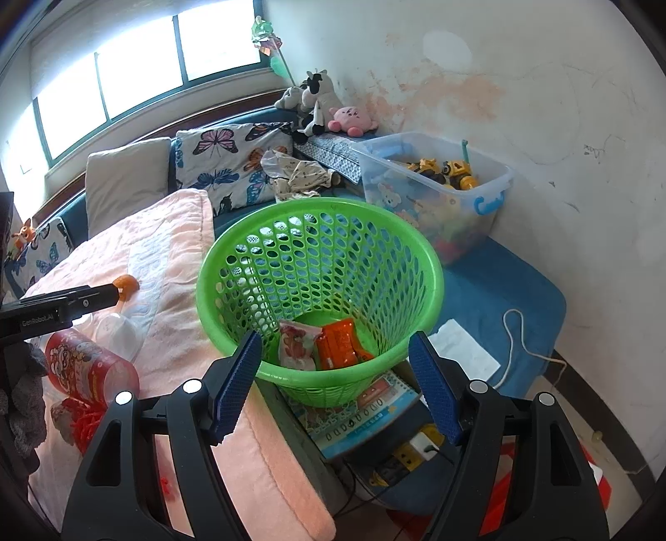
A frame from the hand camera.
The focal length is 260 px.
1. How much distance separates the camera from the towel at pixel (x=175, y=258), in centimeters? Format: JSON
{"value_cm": 31.5}
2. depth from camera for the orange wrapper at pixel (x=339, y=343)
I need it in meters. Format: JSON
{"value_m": 0.436}
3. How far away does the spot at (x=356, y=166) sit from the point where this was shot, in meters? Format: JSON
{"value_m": 0.878}
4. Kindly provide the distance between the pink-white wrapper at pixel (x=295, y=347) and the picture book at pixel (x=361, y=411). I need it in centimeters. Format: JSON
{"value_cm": 15.6}
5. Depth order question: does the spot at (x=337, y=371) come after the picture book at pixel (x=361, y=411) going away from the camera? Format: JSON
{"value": false}
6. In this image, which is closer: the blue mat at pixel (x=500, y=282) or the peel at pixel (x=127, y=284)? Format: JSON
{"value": "peel"}
